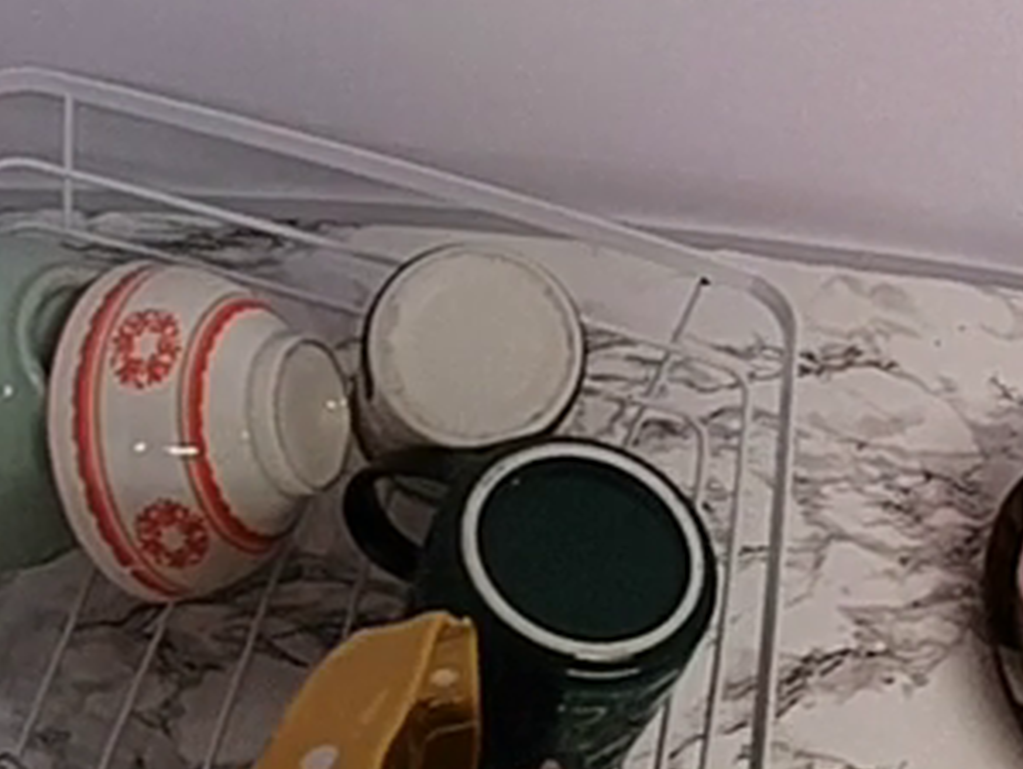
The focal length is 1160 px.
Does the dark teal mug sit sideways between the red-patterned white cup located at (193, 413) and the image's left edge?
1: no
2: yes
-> 1: no
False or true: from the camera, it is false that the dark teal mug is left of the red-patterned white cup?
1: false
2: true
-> 2: true
